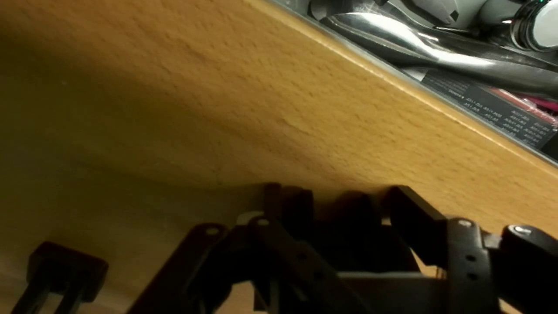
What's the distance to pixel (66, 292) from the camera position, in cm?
18.5 cm
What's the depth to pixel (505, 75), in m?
0.244 m
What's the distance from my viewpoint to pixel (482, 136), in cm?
14.9 cm
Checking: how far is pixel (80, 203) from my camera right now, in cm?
17.3 cm
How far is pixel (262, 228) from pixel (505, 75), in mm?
235 mm
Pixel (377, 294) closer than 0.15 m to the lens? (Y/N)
Y
